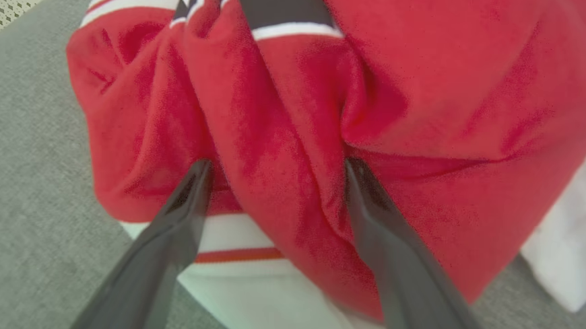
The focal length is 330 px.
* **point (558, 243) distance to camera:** 10.4 cm
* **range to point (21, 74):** 12.7 cm
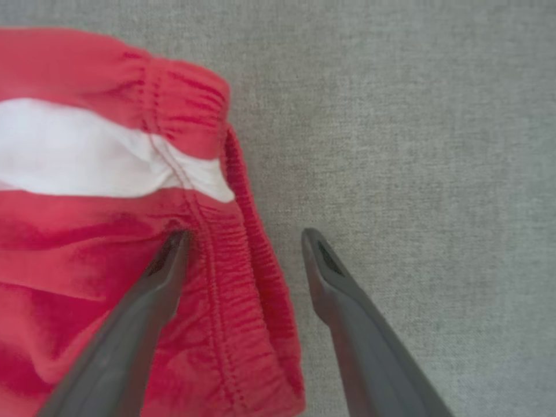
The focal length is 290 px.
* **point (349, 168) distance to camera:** 11.0 cm
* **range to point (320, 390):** 11.9 cm
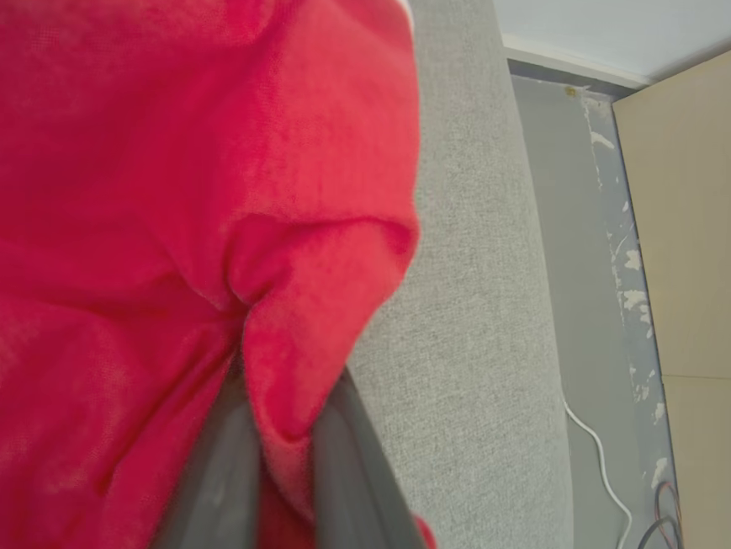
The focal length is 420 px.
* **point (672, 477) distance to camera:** 73.4 cm
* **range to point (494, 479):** 19.1 cm
